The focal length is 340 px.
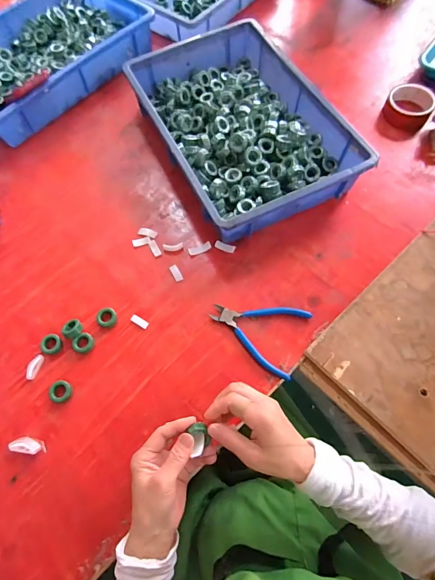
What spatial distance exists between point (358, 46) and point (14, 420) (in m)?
1.027

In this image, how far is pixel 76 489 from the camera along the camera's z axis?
431mm

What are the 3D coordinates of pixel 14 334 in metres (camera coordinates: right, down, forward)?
(-0.321, 0.071, 0.524)

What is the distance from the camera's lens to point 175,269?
1.864ft

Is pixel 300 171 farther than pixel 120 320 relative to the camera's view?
Yes

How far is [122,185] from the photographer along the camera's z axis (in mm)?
646

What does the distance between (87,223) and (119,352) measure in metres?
0.251

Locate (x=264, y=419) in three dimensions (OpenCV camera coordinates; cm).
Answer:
(5.1, 14.3, 37.2)

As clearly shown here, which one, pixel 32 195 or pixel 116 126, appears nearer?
pixel 32 195

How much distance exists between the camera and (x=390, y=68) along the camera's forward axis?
783mm

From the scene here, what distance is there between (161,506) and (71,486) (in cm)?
15.6

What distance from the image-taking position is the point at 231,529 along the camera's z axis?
0.438 meters

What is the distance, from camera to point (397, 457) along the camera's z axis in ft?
1.506

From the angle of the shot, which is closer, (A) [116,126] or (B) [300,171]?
(B) [300,171]

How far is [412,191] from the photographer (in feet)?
2.073

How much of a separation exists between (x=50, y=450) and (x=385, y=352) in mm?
492

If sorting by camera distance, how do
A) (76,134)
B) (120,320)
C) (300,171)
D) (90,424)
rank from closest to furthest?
(90,424), (120,320), (300,171), (76,134)

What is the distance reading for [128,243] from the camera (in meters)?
0.592

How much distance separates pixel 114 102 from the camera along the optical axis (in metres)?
0.741

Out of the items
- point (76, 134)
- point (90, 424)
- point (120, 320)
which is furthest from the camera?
point (76, 134)

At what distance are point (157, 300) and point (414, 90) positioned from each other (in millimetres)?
646

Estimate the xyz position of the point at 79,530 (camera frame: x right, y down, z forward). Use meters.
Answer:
(-0.175, 0.304, 0.413)

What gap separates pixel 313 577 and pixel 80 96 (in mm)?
916
